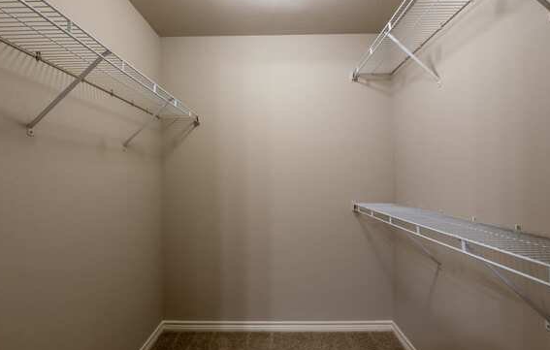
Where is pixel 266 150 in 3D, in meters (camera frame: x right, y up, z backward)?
(-0.07, 0.18, -2.20)

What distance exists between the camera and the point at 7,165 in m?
0.95

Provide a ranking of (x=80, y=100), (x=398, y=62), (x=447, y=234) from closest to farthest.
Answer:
(x=447, y=234), (x=80, y=100), (x=398, y=62)

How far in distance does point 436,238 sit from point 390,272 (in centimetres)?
73

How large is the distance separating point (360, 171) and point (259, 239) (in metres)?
0.93

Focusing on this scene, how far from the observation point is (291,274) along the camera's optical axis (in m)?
2.20

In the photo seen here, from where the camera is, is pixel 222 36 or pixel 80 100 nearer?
pixel 80 100

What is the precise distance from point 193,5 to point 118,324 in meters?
1.94

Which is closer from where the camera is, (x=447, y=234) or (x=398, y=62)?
(x=447, y=234)

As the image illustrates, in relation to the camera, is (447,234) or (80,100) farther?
(80,100)

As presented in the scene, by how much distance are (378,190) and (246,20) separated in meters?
1.55

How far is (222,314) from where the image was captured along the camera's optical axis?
7.20 feet

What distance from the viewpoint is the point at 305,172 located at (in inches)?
86.4

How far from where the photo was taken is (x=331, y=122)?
220 centimetres

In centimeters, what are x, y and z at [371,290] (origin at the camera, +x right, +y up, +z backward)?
(73, -87, -219)

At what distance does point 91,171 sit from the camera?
4.56 feet

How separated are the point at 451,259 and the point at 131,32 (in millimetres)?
2200

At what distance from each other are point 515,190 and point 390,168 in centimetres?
115

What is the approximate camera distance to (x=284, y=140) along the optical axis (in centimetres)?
220

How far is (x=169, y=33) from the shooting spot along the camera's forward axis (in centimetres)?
216

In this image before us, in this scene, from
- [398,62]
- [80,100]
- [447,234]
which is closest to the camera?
[447,234]

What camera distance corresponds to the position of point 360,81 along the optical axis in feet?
7.23

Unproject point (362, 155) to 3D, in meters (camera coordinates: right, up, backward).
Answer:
(0.66, 0.15, -2.20)
